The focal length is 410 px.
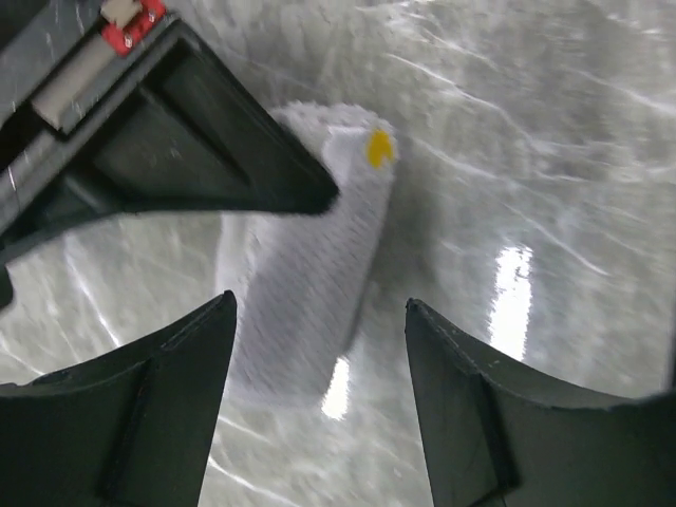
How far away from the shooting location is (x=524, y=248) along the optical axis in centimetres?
18.8

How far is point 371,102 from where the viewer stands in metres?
0.194

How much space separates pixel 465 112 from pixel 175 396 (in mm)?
164

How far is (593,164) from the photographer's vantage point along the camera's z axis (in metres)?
0.179

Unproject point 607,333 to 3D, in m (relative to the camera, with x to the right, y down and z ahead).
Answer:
(0.123, 0.035, 0.185)

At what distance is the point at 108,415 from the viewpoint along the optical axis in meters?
0.068

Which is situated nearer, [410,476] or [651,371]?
[651,371]

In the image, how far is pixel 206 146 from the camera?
0.142 m

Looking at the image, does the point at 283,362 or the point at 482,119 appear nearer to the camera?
the point at 283,362

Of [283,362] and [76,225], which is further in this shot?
[283,362]

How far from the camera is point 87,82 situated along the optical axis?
0.121 metres

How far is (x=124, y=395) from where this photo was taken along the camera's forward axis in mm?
73

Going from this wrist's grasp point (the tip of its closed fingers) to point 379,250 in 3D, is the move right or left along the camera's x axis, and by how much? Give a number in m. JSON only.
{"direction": "right", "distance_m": 0.027}

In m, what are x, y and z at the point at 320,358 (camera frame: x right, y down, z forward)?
(-0.006, 0.041, 0.167)

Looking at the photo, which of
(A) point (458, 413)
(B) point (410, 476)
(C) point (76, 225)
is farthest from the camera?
(B) point (410, 476)

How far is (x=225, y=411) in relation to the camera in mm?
226

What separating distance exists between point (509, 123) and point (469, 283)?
2.94 inches

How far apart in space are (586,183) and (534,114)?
0.038 metres

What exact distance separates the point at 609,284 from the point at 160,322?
8.88 inches

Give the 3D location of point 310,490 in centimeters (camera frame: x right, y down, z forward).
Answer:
(-1.4, 12.7, 22.2)

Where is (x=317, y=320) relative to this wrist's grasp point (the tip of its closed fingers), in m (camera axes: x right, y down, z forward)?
(-0.002, 0.008, 0.016)

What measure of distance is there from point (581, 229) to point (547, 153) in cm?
3.7

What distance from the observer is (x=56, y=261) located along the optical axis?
0.237 meters

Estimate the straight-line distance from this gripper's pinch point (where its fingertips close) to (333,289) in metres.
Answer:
0.019

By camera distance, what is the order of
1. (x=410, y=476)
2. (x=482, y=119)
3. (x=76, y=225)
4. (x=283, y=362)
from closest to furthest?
(x=76, y=225) → (x=283, y=362) → (x=482, y=119) → (x=410, y=476)

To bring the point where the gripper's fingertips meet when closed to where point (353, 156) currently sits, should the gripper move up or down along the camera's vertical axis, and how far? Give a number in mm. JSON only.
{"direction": "up", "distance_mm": 56}

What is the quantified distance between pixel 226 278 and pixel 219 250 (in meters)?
0.016
